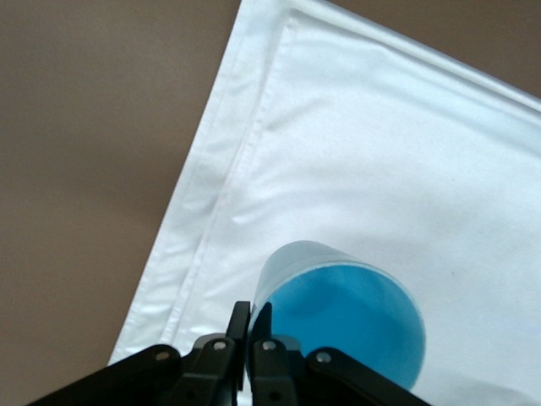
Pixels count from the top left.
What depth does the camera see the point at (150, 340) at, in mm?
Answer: 351mm
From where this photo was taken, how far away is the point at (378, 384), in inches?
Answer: 3.8in
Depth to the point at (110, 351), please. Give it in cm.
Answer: 35.6cm
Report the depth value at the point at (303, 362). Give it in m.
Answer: 0.115m
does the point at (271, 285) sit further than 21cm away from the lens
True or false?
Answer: False
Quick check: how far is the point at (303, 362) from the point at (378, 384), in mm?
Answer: 28mm
